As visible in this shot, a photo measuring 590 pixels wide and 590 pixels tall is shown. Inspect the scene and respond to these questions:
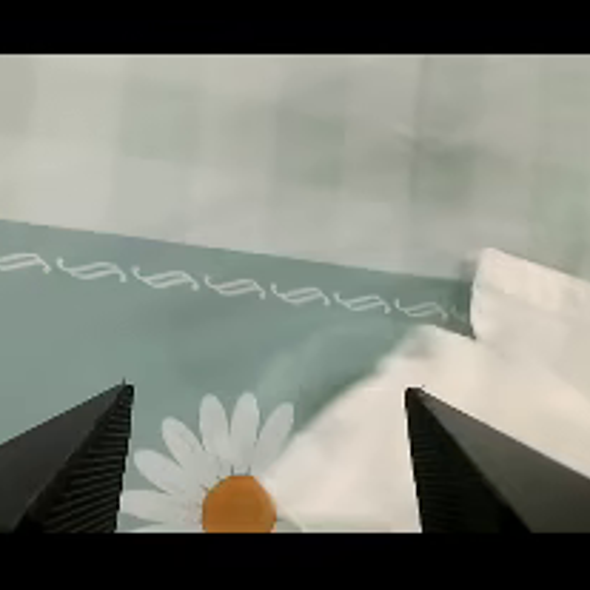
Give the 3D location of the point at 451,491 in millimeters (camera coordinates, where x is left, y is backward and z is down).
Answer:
(-22, -98, 28)

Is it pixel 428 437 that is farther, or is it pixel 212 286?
pixel 212 286

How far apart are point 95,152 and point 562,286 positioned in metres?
0.272

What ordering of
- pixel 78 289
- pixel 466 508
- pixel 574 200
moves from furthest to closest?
pixel 574 200, pixel 78 289, pixel 466 508

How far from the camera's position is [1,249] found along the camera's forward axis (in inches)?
12.06

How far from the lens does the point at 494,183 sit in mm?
394

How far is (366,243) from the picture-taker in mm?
366

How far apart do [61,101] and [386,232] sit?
0.176 meters

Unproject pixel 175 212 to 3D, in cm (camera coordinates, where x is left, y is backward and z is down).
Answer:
(5.8, -33.4, -4.0)

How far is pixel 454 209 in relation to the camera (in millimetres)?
385

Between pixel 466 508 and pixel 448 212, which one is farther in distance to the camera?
pixel 448 212

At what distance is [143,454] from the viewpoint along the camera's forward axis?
32.0 centimetres

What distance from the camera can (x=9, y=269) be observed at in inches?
12.07

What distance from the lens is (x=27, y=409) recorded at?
1.000 feet

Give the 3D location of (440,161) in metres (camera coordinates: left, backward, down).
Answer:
(-0.081, -0.384, -0.075)

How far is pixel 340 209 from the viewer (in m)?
0.362

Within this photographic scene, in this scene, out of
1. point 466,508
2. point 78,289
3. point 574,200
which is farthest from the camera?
point 574,200

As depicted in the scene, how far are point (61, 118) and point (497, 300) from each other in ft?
0.821

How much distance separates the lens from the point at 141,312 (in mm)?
325

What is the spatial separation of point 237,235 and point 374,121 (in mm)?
100

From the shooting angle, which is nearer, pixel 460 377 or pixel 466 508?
pixel 466 508

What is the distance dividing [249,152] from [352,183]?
0.058m

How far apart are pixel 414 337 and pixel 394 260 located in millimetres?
43
